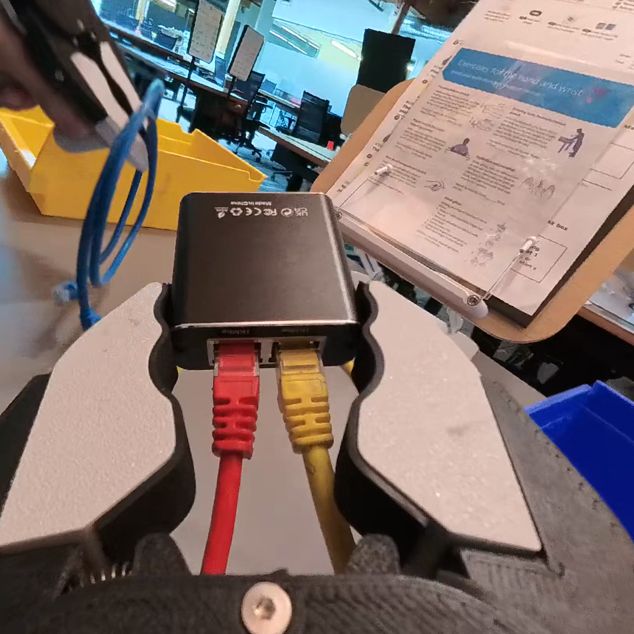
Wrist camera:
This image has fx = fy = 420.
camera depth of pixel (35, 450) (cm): 6.8
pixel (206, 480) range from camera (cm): 24.9
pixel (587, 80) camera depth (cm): 51.0
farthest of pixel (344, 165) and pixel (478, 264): pixel (344, 165)
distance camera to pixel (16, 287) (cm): 31.2
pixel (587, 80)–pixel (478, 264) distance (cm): 24.1
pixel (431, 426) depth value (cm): 8.2
